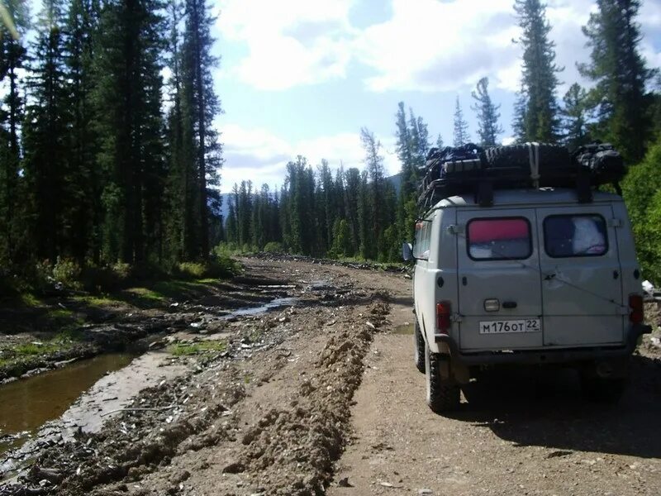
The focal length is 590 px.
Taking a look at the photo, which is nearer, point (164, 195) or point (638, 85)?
point (638, 85)

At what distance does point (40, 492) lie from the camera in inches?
239

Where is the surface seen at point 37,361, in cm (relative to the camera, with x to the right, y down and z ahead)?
(-629, 244, 1264)

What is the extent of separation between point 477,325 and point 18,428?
682 centimetres

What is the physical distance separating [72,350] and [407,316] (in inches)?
375

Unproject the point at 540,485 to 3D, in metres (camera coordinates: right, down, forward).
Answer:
(1.76, 1.98, 4.91)

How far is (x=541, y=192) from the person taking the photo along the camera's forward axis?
682 cm

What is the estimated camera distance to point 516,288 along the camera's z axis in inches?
255

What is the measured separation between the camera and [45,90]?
98.3 ft

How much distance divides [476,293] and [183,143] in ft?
130

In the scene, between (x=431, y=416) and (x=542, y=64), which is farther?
(x=542, y=64)

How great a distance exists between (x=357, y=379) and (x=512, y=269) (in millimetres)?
3578

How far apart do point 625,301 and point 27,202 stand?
29019 millimetres

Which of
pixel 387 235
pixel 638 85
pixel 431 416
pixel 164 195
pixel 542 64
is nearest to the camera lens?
pixel 431 416

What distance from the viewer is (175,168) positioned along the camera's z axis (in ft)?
141

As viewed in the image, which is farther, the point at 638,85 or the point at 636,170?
the point at 638,85

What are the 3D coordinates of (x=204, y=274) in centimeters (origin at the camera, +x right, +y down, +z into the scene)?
(-730, 151, 3412)

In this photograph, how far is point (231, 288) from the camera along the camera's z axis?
31.4 meters

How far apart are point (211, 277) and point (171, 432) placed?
2796cm

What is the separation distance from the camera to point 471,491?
4898 millimetres

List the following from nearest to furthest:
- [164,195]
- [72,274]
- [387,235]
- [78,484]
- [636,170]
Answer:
[78,484]
[636,170]
[72,274]
[164,195]
[387,235]

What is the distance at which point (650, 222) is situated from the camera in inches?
561

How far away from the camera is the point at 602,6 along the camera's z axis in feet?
115
